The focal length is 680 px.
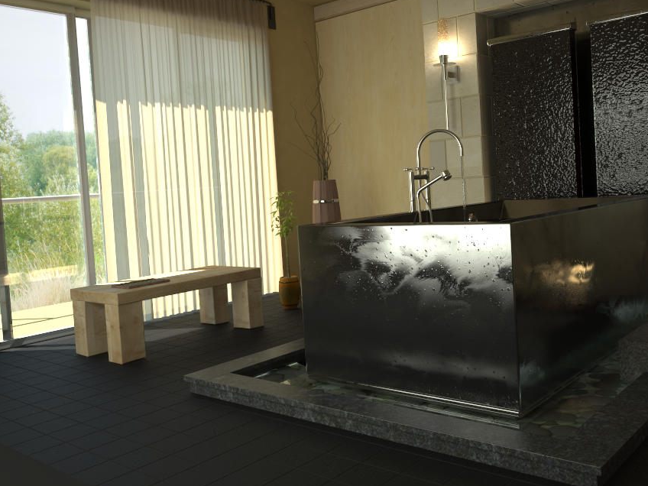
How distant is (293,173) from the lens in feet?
20.5

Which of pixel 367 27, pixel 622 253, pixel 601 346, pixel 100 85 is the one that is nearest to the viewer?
pixel 601 346

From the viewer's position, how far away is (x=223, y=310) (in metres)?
4.83

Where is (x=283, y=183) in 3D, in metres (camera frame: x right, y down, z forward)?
(-0.37, -0.54, 6.15)

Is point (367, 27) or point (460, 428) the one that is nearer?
point (460, 428)

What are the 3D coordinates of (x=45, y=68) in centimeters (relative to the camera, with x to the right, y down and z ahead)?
(-192, -120, 460)

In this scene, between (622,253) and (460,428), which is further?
(622,253)

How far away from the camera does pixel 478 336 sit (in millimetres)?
2613

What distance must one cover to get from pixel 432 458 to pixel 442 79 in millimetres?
3492

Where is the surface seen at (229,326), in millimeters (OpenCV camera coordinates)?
(-652, 576, 4693)

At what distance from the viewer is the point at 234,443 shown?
253 centimetres

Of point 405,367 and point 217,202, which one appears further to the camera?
point 217,202

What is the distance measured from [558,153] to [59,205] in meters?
3.51

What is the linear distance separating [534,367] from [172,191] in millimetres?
3325

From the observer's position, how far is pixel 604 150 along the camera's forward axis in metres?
4.56

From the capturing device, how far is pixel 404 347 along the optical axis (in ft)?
9.33

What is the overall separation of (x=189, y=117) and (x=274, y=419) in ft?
10.4

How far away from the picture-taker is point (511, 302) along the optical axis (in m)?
2.51

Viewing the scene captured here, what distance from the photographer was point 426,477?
84.5 inches

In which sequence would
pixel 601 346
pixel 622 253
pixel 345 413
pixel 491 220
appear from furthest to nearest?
pixel 491 220 → pixel 622 253 → pixel 601 346 → pixel 345 413

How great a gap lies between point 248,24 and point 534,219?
12.7ft

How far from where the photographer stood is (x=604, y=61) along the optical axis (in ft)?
14.7

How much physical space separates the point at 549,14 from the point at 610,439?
146 inches
